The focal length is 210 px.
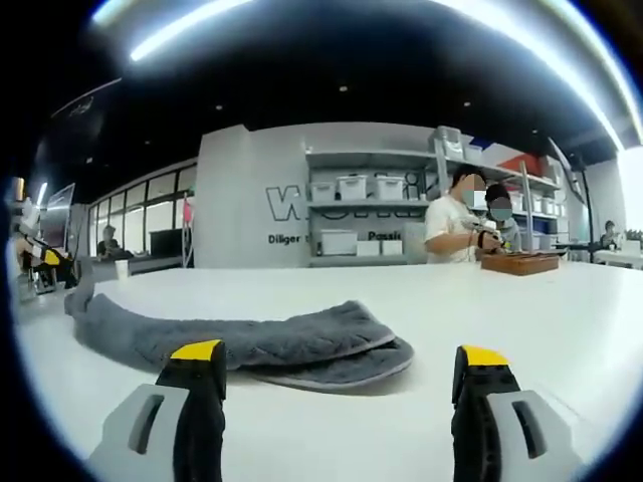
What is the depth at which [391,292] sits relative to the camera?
1.662 ft

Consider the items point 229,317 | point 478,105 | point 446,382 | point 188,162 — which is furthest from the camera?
point 188,162

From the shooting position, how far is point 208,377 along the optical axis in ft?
0.226

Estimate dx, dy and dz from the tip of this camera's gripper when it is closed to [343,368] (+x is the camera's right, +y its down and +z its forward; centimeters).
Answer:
(-0.2, 5.6, 5.2)

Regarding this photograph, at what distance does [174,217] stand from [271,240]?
95.66 inches

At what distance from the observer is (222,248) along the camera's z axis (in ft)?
8.775

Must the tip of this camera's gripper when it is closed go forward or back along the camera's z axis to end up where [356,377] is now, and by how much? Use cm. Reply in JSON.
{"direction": "forward", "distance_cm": 3.5}

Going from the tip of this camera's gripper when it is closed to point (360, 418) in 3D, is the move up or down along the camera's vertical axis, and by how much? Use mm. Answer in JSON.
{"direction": "down", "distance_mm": 70}

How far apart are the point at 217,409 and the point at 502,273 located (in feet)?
2.855

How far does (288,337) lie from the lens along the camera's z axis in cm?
20.0

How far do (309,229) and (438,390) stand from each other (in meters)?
2.544

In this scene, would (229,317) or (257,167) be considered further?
(257,167)

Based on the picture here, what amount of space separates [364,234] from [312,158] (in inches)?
45.13

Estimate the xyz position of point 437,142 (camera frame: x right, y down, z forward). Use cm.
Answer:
(117.4, -122.8, 197.8)

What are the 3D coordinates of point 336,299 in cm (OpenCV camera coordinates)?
(0.5, 10.9, 46.5)

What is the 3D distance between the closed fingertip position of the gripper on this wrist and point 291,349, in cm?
9.0

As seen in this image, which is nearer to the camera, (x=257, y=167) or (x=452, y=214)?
(x=452, y=214)

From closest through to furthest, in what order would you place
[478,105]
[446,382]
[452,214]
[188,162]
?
[446,382] → [452,214] → [478,105] → [188,162]

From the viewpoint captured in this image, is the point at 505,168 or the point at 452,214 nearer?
the point at 452,214

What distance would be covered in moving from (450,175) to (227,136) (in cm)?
321.8

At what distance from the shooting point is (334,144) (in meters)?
2.663

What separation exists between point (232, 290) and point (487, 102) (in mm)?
3390

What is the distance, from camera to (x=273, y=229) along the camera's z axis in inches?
106.83

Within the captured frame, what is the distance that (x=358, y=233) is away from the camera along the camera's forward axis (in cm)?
270.5

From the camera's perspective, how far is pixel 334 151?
2.058 meters

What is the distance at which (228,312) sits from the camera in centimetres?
36.4

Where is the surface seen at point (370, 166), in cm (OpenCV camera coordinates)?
(46.7, -108.1, 255.1)
